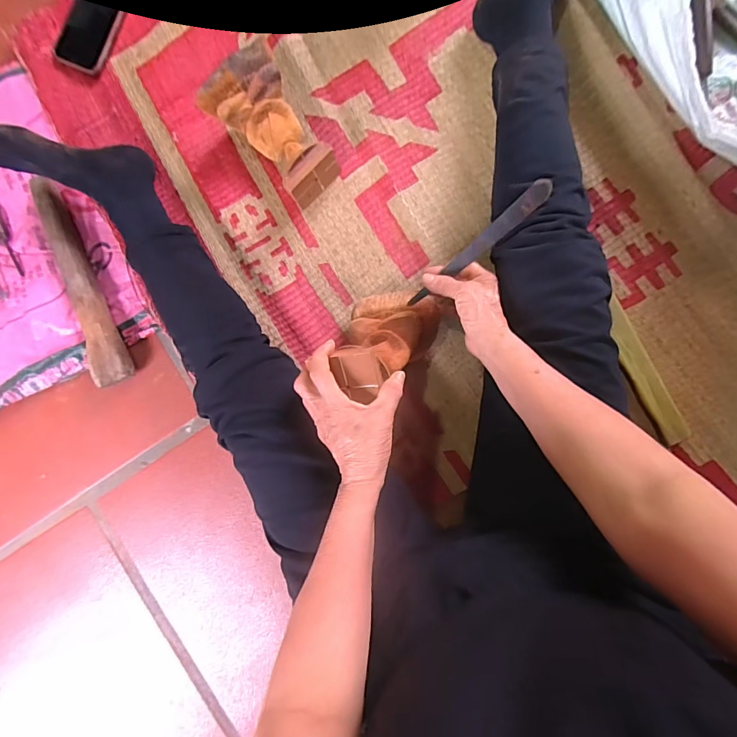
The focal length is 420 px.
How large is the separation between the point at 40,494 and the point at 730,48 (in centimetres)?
114.8

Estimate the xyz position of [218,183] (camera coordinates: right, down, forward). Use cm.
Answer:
(-21.5, -26.6, 60.3)

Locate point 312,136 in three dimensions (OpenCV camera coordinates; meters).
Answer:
(-0.080, -0.333, 0.603)

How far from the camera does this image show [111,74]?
618 millimetres

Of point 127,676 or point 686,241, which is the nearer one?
point 686,241

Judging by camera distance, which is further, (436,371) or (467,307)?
(436,371)

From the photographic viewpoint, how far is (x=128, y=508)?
656 millimetres

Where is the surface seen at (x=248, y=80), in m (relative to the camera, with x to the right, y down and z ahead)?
(-0.151, -0.362, 0.529)

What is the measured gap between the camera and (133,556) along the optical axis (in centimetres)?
65.8

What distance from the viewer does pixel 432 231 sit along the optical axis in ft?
1.95

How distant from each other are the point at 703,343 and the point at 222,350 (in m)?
0.62

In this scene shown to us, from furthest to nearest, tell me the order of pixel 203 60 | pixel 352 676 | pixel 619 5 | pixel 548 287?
1. pixel 203 60
2. pixel 619 5
3. pixel 548 287
4. pixel 352 676

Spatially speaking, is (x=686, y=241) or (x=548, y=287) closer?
(x=548, y=287)

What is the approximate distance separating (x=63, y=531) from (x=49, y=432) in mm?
164

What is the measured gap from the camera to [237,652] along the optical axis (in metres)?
0.64

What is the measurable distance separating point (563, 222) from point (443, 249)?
6.76 inches

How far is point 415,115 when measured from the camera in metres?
0.59

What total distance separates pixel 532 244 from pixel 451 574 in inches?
13.53

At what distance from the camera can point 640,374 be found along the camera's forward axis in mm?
555

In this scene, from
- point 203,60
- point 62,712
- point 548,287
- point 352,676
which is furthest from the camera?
point 62,712

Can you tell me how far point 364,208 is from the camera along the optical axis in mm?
602

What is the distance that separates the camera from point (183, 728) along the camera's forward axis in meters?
0.65

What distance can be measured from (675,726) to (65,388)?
2.526 ft
